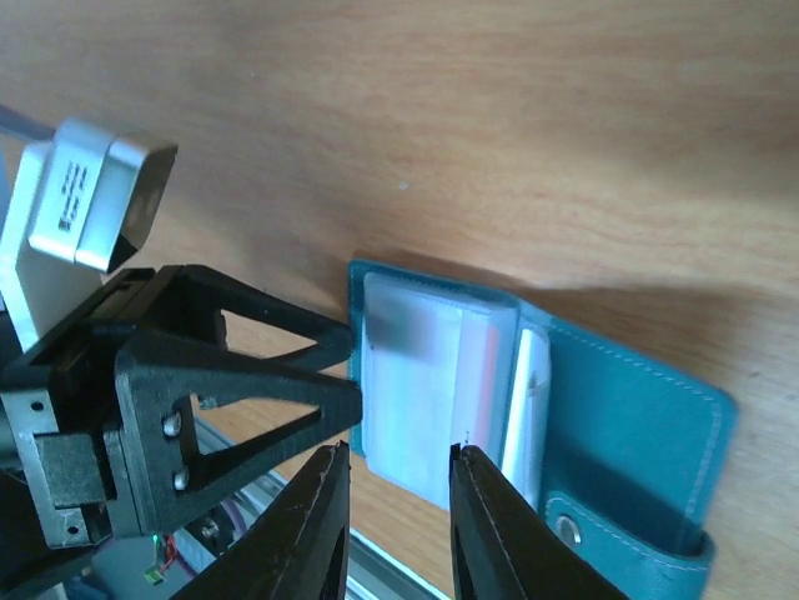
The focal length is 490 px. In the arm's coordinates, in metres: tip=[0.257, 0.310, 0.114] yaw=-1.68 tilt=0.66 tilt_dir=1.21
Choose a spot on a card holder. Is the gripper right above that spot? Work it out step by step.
Card holder: pixel (639, 431)
Spot straight below the gripper: (558, 337)
Offset right in the picture ≈ 0.030 m
Offset up in the picture ≈ -0.018 m
Picture right, in the arm's axes = (cos(yaw), sin(yaw)) = (cos(-1.68), sin(-1.68)) = (-0.109, -0.994)
Picture up, in the arm's axes = (-sin(yaw), cos(yaw)) = (0.994, -0.109)
Move = offset right · picture right + offset up · picture up = 0.030 · (-0.109, -0.994) + (-0.018) · (0.994, -0.109) = (-0.021, -0.028) m
Goal = tip + move = (0.257, 0.310) + (-0.021, -0.028) = (0.236, 0.282) m
Distance to move = √((-0.021)² + (-0.028)²) = 0.035 m
Lined up (within 0.02 m)? 0.035 ≥ 0.02, so no
